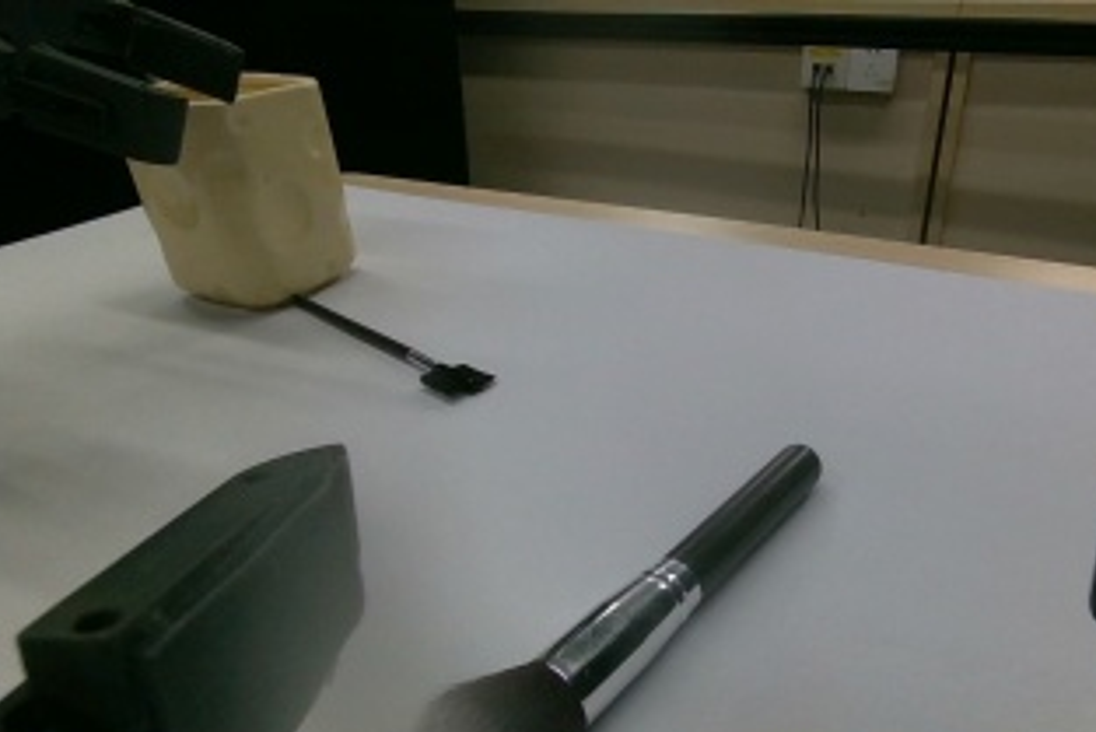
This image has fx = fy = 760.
1. To make the cup as far from the camera as the chrome ferrule, which way would the cup need to move, away from the camera or toward the camera?
a) toward the camera
b) away from the camera
a
2. If you removed whichever of the cup or the chrome ferrule is further right in the image, which would remain?
a) the cup
b) the chrome ferrule
a
3. From the camera's viewpoint, would 'go right of the cup' be a good hint for finding the chrome ferrule?
a) yes
b) no
a
4. If the image is covered over from the bottom upward, is the cup hidden before the chrome ferrule?
a) yes
b) no
b
5. If depth keying removed only the more distant of the cup and the chrome ferrule, would the chrome ferrule disappear from the picture?
a) yes
b) no
b
